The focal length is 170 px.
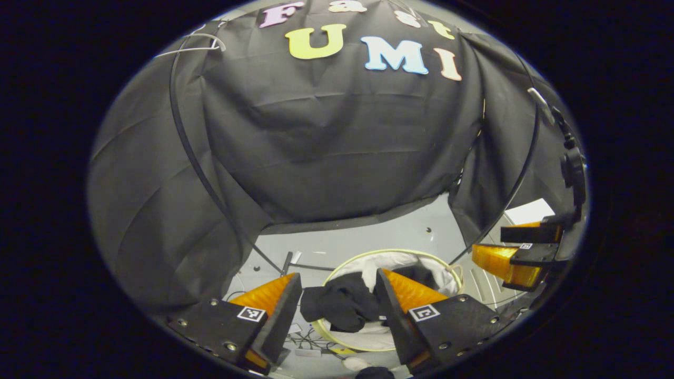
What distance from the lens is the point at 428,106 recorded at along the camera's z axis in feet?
2.269

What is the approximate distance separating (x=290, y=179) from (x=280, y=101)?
530 millimetres

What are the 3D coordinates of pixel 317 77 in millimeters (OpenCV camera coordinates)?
(-88, -589, 601)

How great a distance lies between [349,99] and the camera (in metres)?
0.682

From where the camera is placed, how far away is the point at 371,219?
128.0 centimetres

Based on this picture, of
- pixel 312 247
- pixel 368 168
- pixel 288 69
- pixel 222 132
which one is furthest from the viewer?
pixel 312 247

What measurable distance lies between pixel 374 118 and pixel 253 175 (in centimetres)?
79.6

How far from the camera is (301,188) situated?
1.068 m

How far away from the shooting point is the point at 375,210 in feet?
4.263

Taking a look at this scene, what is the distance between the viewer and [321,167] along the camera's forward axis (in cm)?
96.3

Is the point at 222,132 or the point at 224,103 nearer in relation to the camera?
the point at 224,103

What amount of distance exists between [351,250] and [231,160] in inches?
40.99

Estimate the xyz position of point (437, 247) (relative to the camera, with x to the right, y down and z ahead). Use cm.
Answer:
(76.0, 48.3, 104.1)

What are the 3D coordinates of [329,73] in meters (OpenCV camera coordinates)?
(-0.032, -0.604, 0.589)

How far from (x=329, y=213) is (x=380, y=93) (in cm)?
98.3

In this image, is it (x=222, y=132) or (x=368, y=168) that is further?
(x=368, y=168)

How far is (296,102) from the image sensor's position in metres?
0.679

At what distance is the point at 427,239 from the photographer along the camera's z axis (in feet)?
3.589

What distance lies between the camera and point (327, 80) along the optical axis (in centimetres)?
61.1

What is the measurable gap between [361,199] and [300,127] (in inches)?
27.17

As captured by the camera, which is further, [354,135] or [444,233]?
[444,233]

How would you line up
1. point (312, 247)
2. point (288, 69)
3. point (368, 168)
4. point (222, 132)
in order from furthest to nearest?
point (312, 247), point (368, 168), point (222, 132), point (288, 69)

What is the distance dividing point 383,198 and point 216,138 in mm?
1188
